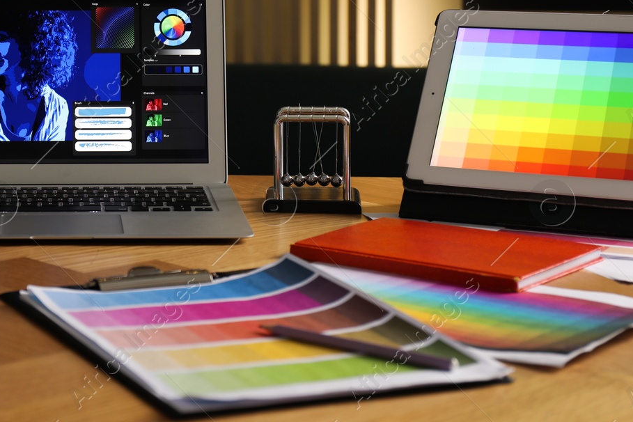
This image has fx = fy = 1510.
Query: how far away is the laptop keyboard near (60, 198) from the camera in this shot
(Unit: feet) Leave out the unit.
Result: 4.4
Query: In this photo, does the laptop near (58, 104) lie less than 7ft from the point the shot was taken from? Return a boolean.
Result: true
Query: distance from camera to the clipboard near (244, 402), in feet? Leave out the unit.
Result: 3.1
